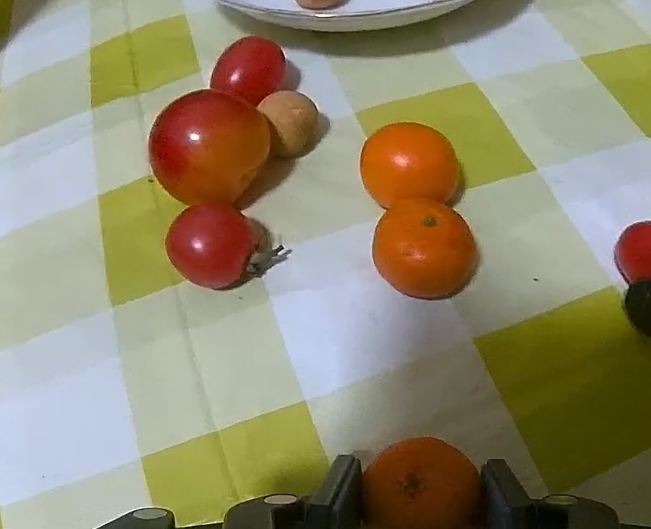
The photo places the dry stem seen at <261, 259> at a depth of 8.3 inches.
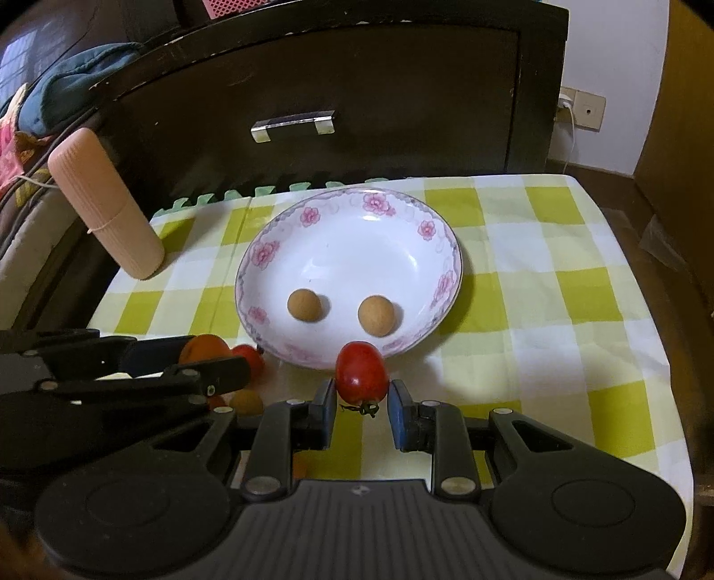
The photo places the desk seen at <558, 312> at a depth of 9.3 inches.
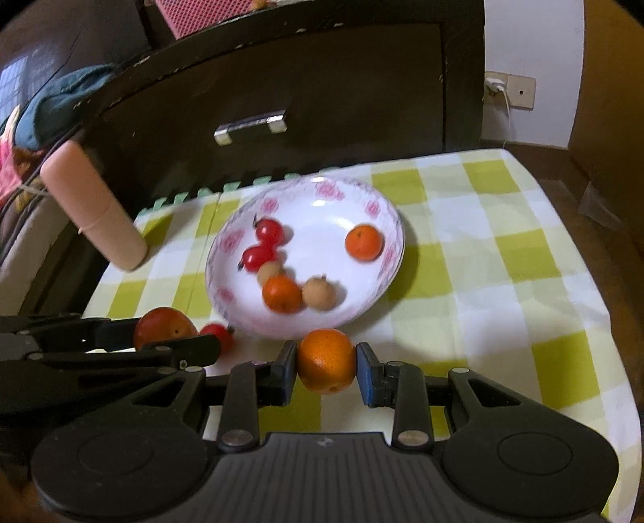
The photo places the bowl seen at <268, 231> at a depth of 11.2 inches.
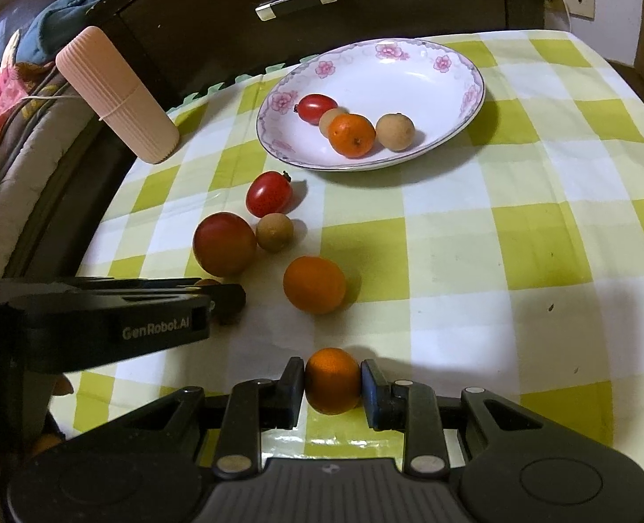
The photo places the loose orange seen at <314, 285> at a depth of 6.9 inches.
